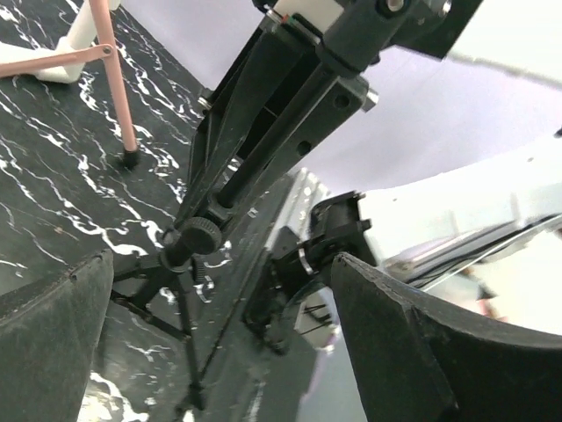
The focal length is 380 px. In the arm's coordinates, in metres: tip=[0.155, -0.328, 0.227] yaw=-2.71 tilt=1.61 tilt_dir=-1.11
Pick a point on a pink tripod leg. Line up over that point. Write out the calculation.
Pink tripod leg: at (123, 112)
Going straight down, the gripper lands at: (40, 396)
Offset right in the image ≈ -0.024 m, ignoring height (the point only appears right of the landing spot because of the viewpoint)
Offset up in the image ≈ 0.246 m
Image right, in the arm's axes = (cos(yaw), sin(yaw)) = (cos(-2.71), sin(-2.71)) = (-0.908, -0.418)
Image up, in the arm's axes = (-sin(yaw), cos(yaw)) = (0.418, -0.908)
Move = offset right × image right + offset up × image up = -0.024 × (-0.908, -0.418) + 0.246 × (0.418, -0.908) = (0.125, -0.213) m
New position = tip + move = (0.155, -0.328) + (0.125, -0.213) = (0.280, -0.541) m
Distance to move = √(0.125² + (-0.213)²) = 0.247 m
Lined up already (within 0.02 m)? 0.247 ≥ 0.02, so no
